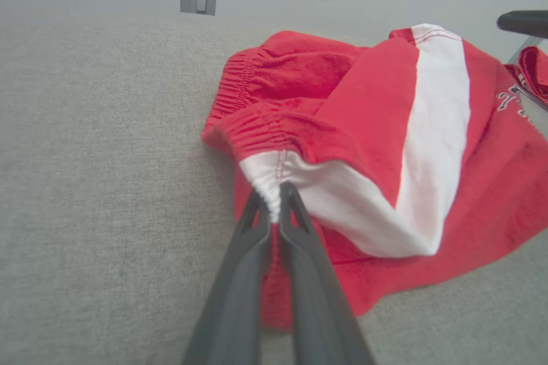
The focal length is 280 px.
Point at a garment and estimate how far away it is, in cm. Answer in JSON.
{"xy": [387, 123], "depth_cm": 15.5}
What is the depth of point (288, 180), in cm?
9.6
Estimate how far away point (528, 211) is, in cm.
15.0
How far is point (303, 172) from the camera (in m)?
0.096
